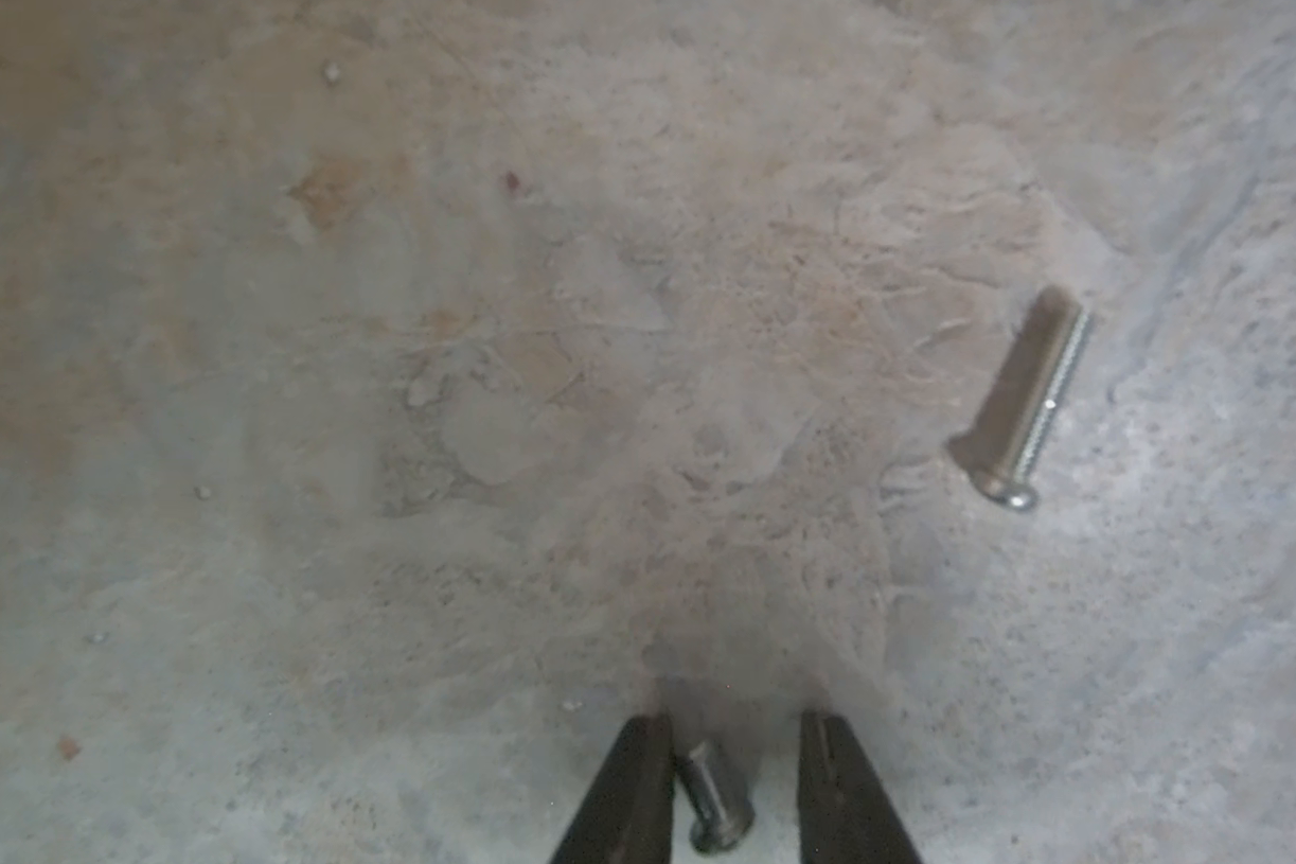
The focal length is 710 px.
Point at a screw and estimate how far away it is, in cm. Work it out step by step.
Pixel: (712, 795)
Edges: (703, 737), (728, 851)
Span in pixels = √((728 − 703)² + (851 − 737)²) = 117 px
Physical span ≈ 1.5 cm
Depth = focal length × physical span ÷ span in pixels = 710 × 1.5 ÷ 117 = 9.1 cm
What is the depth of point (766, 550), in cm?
8.4
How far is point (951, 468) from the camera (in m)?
0.081
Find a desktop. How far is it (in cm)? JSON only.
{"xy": [411, 110], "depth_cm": 7.5}
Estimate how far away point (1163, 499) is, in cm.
8.1
